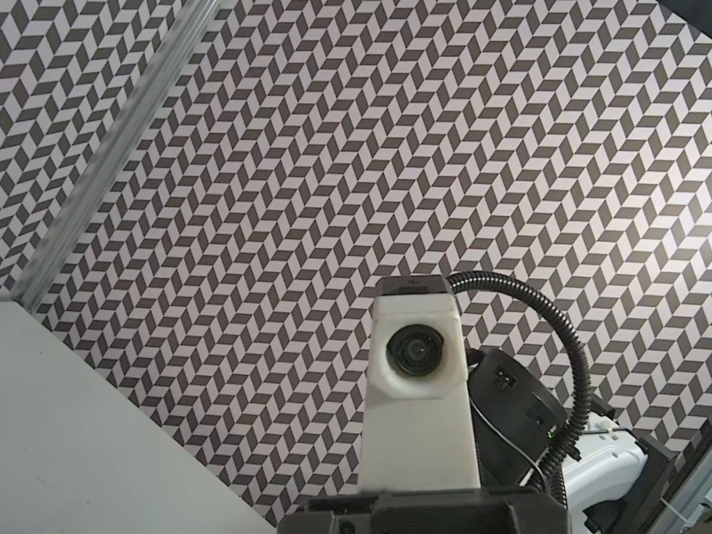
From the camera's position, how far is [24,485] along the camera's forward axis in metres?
0.522

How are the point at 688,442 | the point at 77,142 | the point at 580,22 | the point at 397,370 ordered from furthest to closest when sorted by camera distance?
the point at 77,142 > the point at 580,22 > the point at 688,442 > the point at 397,370

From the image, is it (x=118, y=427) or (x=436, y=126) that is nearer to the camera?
(x=118, y=427)

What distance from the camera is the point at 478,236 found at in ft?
2.488

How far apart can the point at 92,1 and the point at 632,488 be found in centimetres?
83.6

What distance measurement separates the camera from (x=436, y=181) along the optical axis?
2.538 feet

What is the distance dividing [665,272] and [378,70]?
52.0 cm

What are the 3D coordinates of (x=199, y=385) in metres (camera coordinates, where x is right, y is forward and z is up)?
(-0.257, 0.829, -0.192)

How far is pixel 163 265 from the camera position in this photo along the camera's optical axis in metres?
0.850

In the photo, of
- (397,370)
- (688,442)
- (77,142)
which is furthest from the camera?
(77,142)

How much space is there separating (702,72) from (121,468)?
3.139ft

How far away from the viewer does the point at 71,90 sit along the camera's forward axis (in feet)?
2.427

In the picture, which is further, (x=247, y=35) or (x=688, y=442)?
(x=247, y=35)

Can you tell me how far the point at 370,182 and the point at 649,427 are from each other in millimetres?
543

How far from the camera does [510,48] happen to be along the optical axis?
0.760 m

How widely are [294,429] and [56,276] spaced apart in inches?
19.06

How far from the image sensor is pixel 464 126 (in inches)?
30.27

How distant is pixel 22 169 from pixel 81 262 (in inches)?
7.10

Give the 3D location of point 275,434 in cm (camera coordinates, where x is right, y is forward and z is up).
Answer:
(-12.8, 80.2, -26.3)

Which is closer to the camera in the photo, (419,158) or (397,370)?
(397,370)

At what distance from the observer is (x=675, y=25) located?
0.717 meters

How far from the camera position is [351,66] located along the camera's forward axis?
806 millimetres

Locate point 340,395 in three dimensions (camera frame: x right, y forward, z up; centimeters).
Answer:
(-2.0, 78.6, -19.9)
